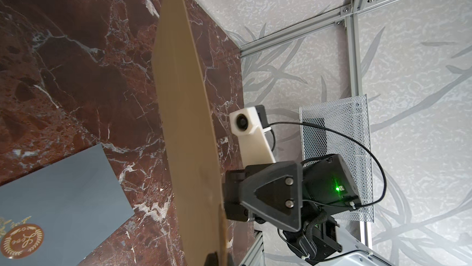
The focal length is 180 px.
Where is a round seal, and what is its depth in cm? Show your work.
Pixel: (21, 242)
Edge pixels: (14, 226), (28, 255)
Span in the image = √((28 − 14)² + (255 − 226)²) = 32 px
Physical span ≈ 3.0 cm
Depth = focal length × physical span ÷ span in the image = 180 × 3.0 ÷ 32 = 16.9 cm
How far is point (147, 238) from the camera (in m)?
0.30
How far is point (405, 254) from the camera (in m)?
0.58
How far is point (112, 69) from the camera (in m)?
0.27
